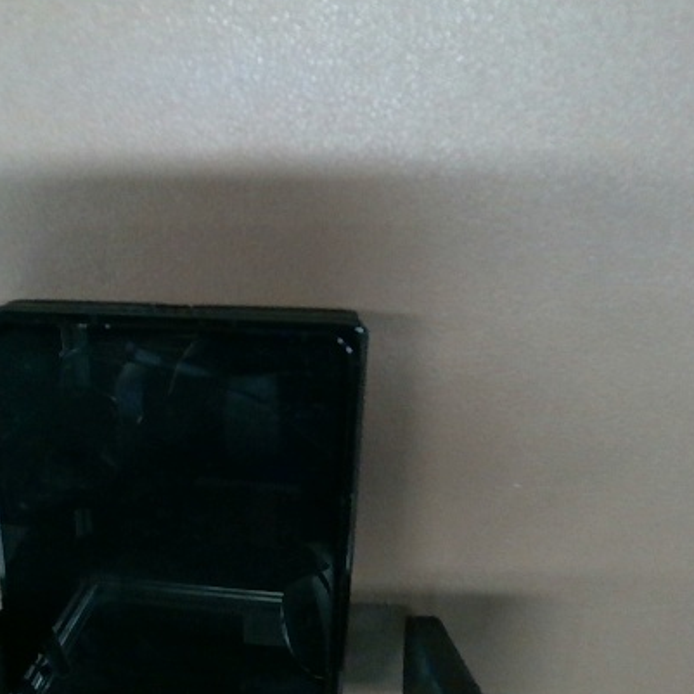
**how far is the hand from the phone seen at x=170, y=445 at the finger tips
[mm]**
68

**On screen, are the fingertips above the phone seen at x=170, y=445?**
no

